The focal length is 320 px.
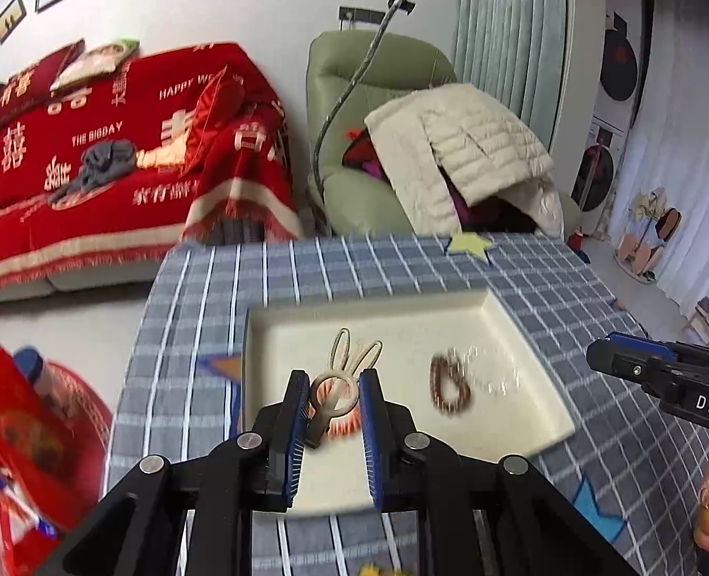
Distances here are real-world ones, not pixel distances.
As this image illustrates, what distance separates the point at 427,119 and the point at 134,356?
2.681ft

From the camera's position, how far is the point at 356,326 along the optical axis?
0.355 meters

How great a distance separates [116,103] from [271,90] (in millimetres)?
773

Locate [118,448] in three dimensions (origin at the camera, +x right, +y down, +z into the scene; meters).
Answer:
(-0.209, 0.143, 0.204)

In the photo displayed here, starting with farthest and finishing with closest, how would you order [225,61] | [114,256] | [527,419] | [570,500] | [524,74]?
[225,61]
[524,74]
[114,256]
[527,419]
[570,500]

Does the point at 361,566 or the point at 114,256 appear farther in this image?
the point at 114,256

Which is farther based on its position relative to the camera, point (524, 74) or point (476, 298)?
point (524, 74)

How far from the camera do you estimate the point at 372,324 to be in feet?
1.177

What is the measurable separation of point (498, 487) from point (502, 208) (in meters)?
0.852

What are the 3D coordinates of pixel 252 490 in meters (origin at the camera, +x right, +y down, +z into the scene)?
(-0.024, 0.049, 0.064)

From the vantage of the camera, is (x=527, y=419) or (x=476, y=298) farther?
(x=476, y=298)

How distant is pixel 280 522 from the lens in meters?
0.189

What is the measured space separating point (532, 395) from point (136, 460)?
0.392 meters

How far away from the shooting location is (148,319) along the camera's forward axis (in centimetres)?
32.6

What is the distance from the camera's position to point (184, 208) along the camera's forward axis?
85.9 centimetres

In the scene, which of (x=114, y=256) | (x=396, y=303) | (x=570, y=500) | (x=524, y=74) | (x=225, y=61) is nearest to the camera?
(x=570, y=500)

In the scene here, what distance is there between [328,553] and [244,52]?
175.0 centimetres

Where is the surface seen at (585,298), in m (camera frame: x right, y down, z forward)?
(0.391, 0.015, 0.442)

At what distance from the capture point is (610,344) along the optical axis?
0.148 m

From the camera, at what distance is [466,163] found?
2.242ft

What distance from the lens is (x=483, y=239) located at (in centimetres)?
54.3

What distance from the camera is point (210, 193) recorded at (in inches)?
32.27

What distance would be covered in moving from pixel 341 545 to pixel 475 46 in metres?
1.924
